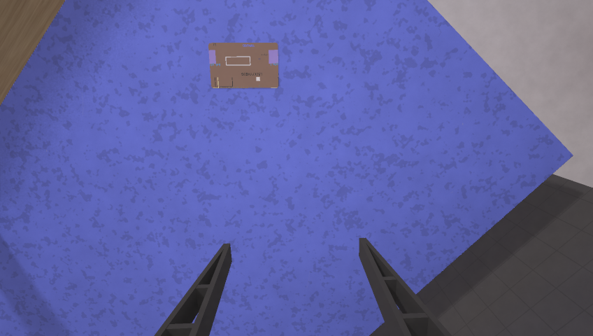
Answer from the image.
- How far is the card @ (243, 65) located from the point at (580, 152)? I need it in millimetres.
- about 1429mm
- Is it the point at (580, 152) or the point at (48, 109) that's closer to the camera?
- the point at (48, 109)
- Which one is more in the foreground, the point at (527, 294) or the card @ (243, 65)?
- the card @ (243, 65)
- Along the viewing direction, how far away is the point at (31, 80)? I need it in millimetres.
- about 396mm
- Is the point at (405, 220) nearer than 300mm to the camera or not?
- no
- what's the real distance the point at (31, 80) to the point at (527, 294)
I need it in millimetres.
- about 737mm
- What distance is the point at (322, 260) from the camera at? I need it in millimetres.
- about 458mm
